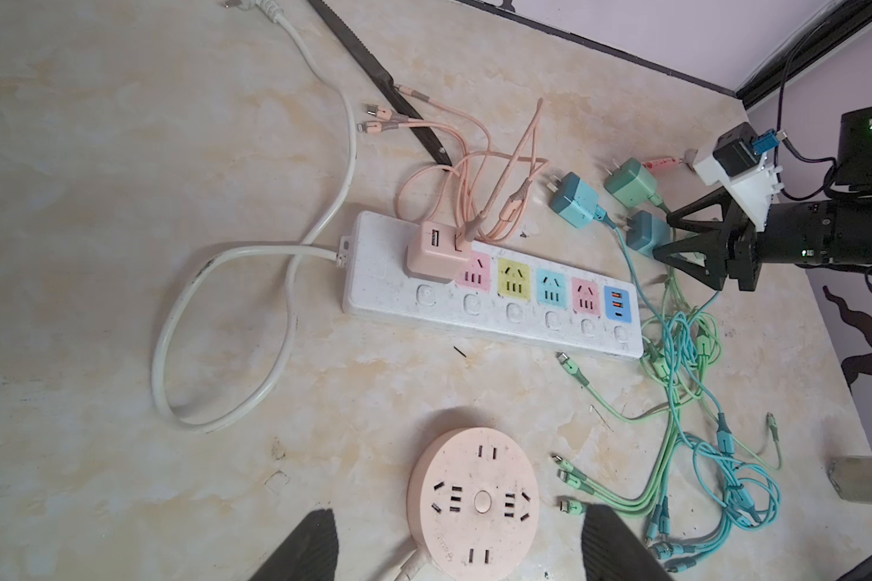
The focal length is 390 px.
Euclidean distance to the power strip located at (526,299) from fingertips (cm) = 27.9
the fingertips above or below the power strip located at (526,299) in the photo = below
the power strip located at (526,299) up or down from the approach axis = down
